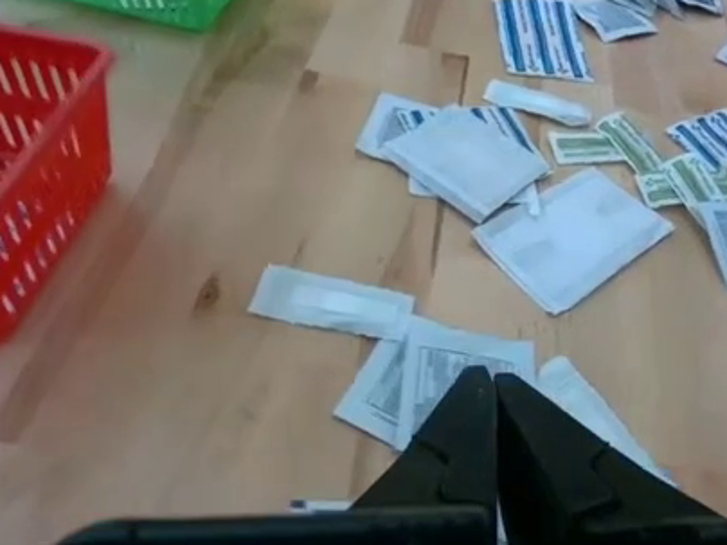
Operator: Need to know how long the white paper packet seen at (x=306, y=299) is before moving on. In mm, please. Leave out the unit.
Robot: 59
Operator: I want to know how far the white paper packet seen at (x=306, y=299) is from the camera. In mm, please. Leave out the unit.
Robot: 227
